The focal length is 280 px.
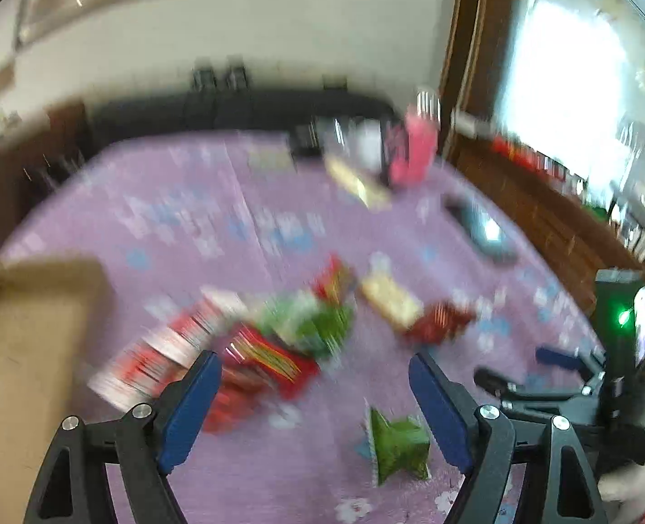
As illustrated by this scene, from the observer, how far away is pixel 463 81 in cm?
121.5

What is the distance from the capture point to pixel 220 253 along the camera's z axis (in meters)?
0.292

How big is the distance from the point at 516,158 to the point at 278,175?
0.928 metres

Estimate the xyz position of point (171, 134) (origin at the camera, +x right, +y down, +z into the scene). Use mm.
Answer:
(-773, -674, 1187)

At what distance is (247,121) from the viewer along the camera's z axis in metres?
1.266

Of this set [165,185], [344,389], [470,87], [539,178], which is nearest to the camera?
[344,389]

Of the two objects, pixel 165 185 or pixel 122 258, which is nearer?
pixel 122 258

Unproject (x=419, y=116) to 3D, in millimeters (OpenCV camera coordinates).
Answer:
(184, -279, 458)

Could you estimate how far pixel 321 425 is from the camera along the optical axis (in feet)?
0.550

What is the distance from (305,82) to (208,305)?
1.632 meters

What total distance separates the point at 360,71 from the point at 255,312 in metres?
1.735

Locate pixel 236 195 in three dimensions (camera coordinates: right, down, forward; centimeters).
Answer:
(-12.9, -10.0, 39.8)

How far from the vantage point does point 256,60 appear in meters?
1.271

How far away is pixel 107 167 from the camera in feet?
1.503

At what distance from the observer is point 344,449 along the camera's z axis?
15.5 centimetres

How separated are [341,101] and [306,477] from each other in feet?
5.301

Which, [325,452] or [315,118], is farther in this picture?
[315,118]

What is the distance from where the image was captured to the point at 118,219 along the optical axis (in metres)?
0.318

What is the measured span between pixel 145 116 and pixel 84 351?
147.7 centimetres

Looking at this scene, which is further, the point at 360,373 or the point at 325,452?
the point at 360,373

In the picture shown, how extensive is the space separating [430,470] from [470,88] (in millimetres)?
1598

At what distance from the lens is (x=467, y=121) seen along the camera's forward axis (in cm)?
110.0

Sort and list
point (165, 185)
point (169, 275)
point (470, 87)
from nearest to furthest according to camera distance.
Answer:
1. point (169, 275)
2. point (165, 185)
3. point (470, 87)
